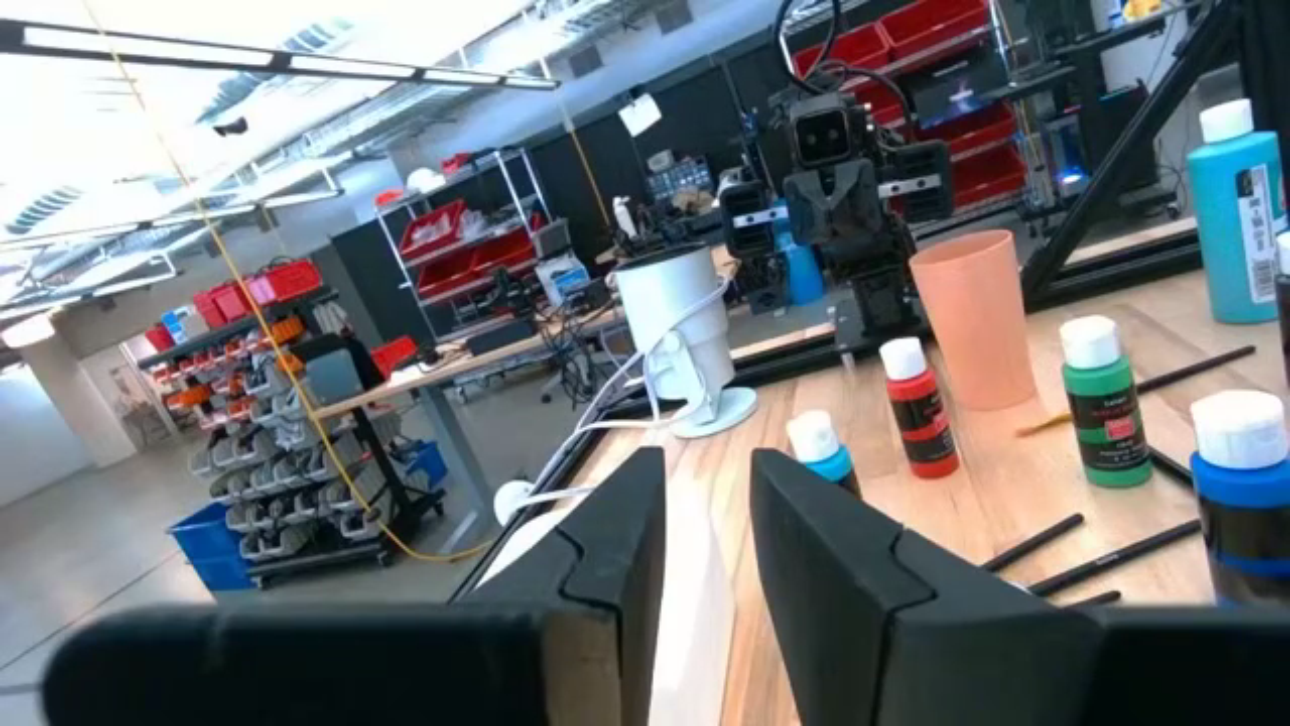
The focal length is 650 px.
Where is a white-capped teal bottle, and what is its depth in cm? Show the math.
Pixel: (1234, 164)
Endpoints: (1226, 103), (1254, 321)
Apparent size = √((1254 − 1226)² + (321 − 103)²) = 220 px
True size ≈ 16.2 cm
Depth = focal length × true size ÷ apparent size = 650 × 16.2 ÷ 220 = 47.9 cm
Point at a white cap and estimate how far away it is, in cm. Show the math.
Pixel: (1238, 416)
Endpoints: (1234, 390), (1247, 469)
Apparent size = √((1247 − 1234)² + (469 − 390)²) = 80 px
True size ≈ 3.2 cm
Depth = focal length × true size ÷ apparent size = 650 × 3.2 ÷ 80 = 26.0 cm
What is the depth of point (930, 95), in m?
3.849
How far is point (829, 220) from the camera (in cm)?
52.1
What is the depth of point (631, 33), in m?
4.738
